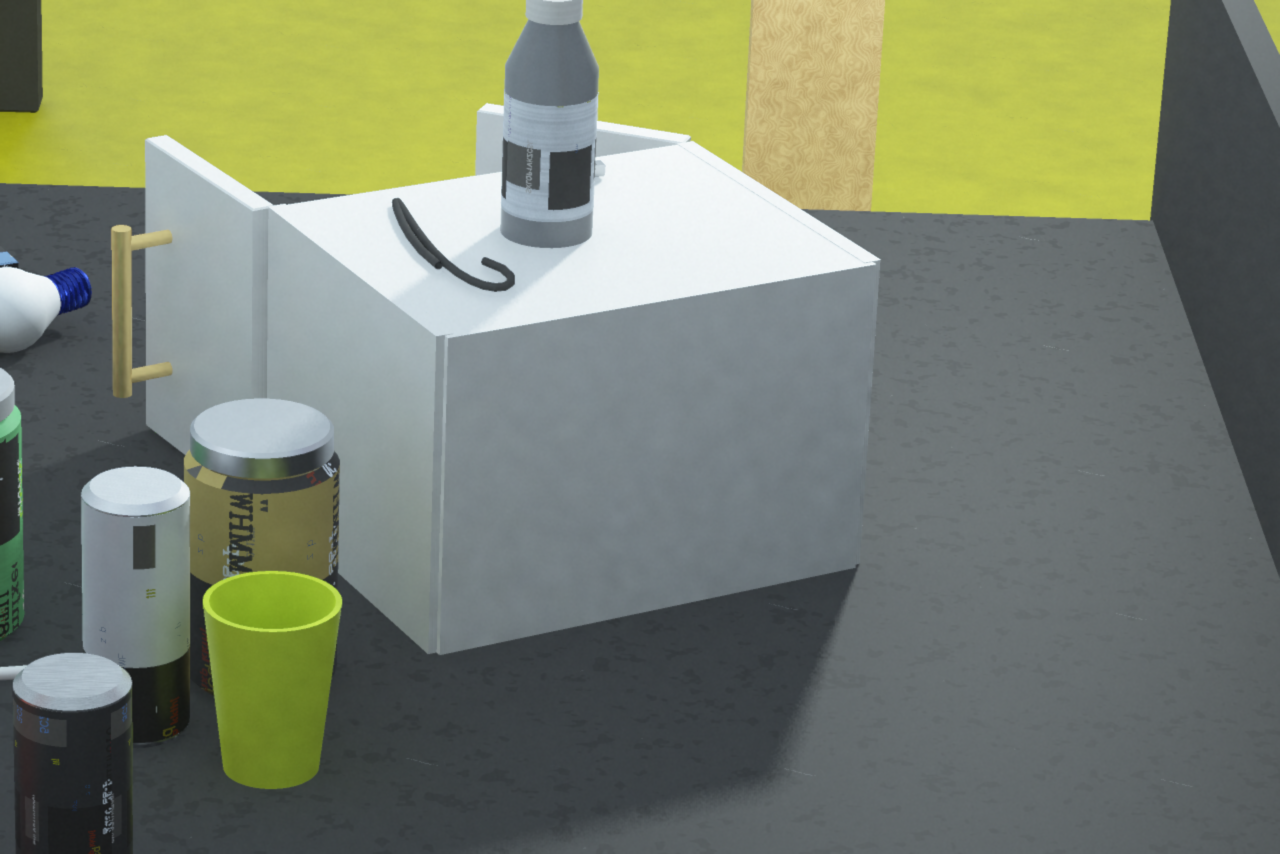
Is the spot at pixel column 792, row 511 nearer the camera than the spot at pixel column 693, row 137, or is it the reverse? Tell me briefly. Answer: the spot at pixel column 792, row 511
Find the real distance, not the image one, between the bottle at column 549, row 130 and the spot at pixel column 496, row 355. Tell me briefly. Answer: That's roughly 0.14 meters.
I need the actual distance from the bulb at column 37, row 303 to the can at column 140, row 591, not the on-screen one. Tell me briefly. Answer: Approximately 0.51 meters.
In terms of depth, which comes first from the camera: the cup at column 271, row 673 or the bulb at column 37, row 303? Tell me briefly. Answer: Going with the cup.
What's the distance from my viewpoint to the spot at pixel column 496, row 355? Tell me briefly. Answer: The spot at pixel column 496, row 355 sits about 2.24 meters away.
From where this photo was taken, how far away is the spot at pixel column 145, row 454? Tell me briefly. Answer: Roughly 2.51 meters from the viewpoint.
Work out how far the bottle at column 549, row 130 is from the camera's viewpoint. Tell me briefly. Answer: I'd estimate 2.31 meters.
In three-dimensional space, how far apart are the cup at column 271, row 673 and the spot at pixel column 651, row 368? Tell me briefly. Answer: 0.30 meters
